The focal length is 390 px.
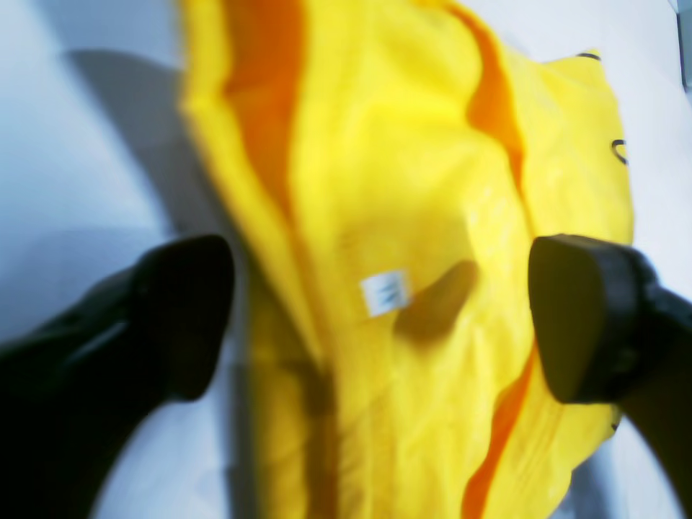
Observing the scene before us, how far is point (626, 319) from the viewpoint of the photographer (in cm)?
6.4

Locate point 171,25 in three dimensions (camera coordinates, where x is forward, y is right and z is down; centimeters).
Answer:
(12.0, -5.1, -6.8)

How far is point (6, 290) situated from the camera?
97 mm

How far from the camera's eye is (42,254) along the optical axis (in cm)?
10.1

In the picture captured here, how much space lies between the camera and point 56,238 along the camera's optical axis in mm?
103

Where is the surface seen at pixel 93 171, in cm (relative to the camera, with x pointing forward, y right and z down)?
(10.8, -6.4, -2.3)

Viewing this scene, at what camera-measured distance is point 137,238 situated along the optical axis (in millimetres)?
111

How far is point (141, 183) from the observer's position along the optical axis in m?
0.113

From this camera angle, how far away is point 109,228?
10.9 centimetres

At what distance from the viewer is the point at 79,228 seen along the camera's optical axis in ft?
0.345

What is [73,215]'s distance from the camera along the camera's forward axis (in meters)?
0.105

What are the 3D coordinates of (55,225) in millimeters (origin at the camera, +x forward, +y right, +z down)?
(103, -70, -8)
